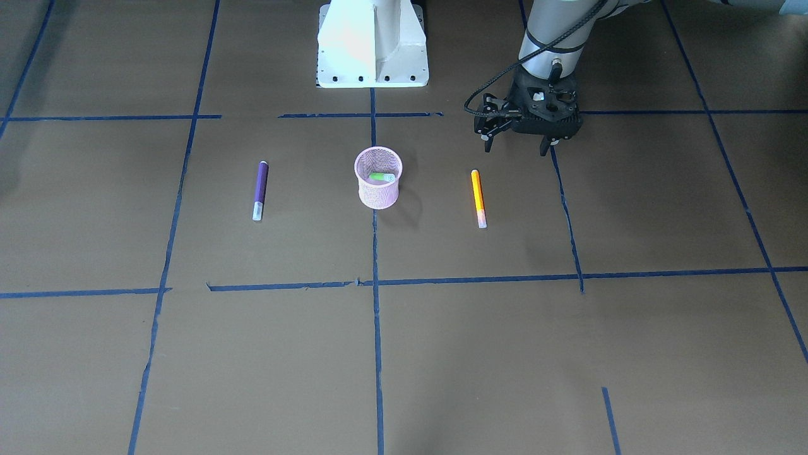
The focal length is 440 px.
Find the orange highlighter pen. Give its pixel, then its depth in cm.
(480, 201), 91.4 cm
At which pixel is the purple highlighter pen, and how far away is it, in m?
(262, 170), 0.917 m
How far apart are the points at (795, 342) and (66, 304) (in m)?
1.35
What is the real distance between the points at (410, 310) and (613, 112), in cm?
68.3
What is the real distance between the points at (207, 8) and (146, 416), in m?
0.96
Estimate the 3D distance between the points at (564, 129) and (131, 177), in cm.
84.9
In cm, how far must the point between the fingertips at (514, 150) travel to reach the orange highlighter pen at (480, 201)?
20.2
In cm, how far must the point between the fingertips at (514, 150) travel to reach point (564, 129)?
18.2
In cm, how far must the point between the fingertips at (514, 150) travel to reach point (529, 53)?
20.3
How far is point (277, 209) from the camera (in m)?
0.89
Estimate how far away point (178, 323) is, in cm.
78.7
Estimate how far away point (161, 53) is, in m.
1.04
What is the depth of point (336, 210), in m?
0.89
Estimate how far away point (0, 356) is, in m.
0.75
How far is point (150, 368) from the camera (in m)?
0.76
